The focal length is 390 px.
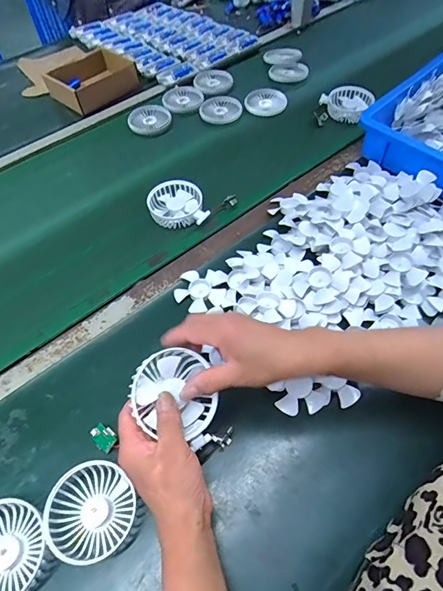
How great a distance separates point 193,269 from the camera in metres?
0.573

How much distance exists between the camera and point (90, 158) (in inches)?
29.19

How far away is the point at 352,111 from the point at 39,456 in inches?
31.28

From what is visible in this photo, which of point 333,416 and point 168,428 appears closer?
point 168,428

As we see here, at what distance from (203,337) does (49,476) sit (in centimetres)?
24.4

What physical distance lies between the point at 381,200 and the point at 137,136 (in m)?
0.493

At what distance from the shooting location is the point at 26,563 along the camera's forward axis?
38.0cm

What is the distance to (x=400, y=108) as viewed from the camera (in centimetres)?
70.4

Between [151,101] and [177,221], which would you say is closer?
[177,221]

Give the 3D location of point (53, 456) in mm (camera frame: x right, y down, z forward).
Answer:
(-192, 184, 442)

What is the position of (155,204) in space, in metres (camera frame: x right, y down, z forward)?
(-0.112, -0.154, 0.653)

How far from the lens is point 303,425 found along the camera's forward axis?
45.5cm

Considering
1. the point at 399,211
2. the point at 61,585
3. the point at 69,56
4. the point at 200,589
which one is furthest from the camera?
the point at 69,56

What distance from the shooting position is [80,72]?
87.4cm

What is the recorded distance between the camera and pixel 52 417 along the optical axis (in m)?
0.467

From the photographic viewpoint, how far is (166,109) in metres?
0.815

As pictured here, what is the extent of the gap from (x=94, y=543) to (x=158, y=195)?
50.1cm

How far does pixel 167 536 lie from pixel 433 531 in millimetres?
207

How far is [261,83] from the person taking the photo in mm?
883

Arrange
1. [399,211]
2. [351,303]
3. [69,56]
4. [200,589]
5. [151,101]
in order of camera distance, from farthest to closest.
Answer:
1. [69,56]
2. [151,101]
3. [399,211]
4. [351,303]
5. [200,589]

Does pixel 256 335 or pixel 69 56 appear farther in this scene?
pixel 69 56

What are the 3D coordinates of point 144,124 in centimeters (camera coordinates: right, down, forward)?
(-15.8, -34.9, 78.7)

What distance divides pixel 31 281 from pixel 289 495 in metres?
0.500
